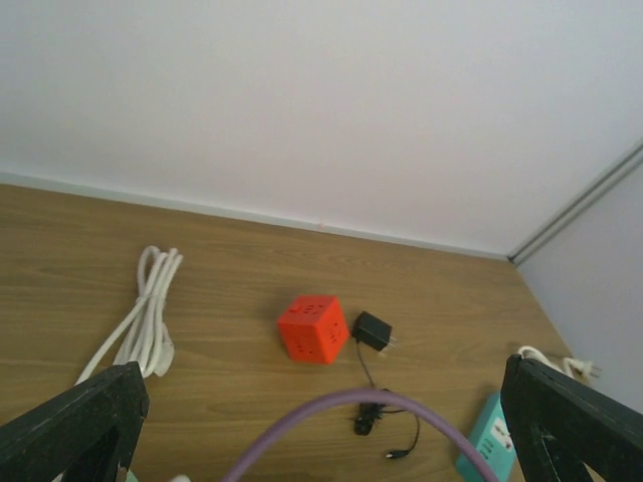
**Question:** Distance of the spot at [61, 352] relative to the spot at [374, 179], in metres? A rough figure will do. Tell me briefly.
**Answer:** About 0.49 m.

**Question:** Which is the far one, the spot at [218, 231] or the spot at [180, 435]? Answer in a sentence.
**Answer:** The spot at [218, 231], it's more distant.

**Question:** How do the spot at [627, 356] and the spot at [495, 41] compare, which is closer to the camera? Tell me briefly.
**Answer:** The spot at [495, 41], it seems.

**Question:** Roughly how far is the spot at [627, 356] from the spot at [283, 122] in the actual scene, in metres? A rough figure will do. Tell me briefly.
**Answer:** Looks like 0.75 m.

